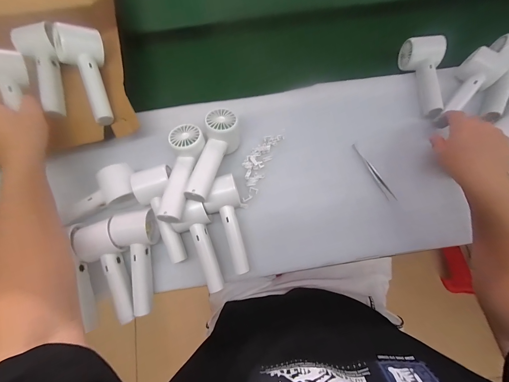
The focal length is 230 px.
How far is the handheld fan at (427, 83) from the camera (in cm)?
44.0
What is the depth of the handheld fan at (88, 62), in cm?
38.6
